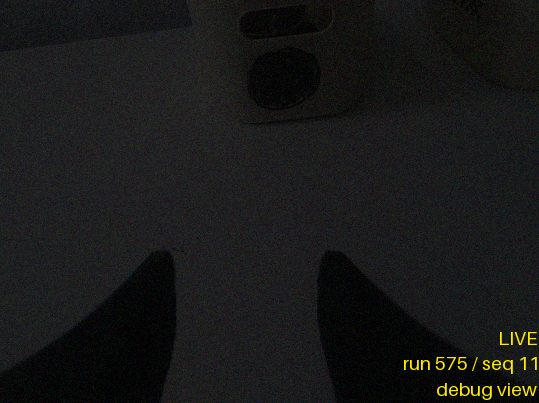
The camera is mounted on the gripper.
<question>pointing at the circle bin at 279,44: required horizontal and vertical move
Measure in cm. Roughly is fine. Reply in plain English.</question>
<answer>To center the circle bin at 279,44 on the tool axis, the gripper moves 3 centimetres to the right and 3 centimetres up.</answer>
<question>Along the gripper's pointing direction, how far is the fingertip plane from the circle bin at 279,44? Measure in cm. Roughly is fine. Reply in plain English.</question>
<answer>Along the gripper's pointing direction, the circle bin at 279,44 lies ahead of the fingertips by 27 centimetres.</answer>
